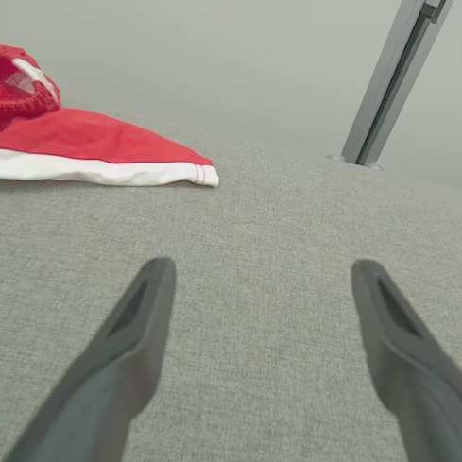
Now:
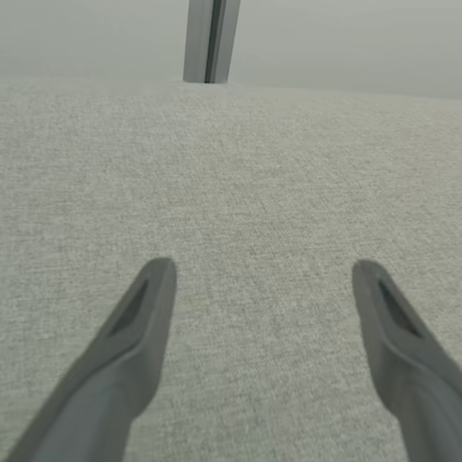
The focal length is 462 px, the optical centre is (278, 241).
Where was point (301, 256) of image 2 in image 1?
[443, 305]
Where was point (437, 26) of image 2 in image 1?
out of view
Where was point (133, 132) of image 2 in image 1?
[337, 200]
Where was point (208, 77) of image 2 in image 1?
[360, 157]
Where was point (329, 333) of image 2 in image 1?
[456, 354]
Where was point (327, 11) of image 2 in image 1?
out of view
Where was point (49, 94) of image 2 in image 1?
[283, 161]
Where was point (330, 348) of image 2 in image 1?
[456, 362]
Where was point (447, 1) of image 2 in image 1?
out of view
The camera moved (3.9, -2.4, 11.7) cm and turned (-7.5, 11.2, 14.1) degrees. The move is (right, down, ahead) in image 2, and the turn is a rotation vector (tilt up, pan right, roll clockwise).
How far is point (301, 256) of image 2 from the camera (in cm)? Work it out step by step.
Match in image 1: (443, 305)
Lens distortion: small
Without the rotation = (443, 305) rotated by (7.5, -11.2, -14.1) degrees = (350, 214)
Parallax in x = 350 − 301 = 49 px
Pixels from centre = 350 − 278 = 72 px
Depth = (focal length × move right − pixels from centre × move ahead) / parallax = (462 × 3.9 − 72 × 11.7) / 49 = (1801.8 − 842.4) / 49 = 959.4 / 49 = 19.6 cm
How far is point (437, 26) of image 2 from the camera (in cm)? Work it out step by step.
Match in image 1: out of view, so can't triangulate
Estimated depth ≈ 66.9 cm
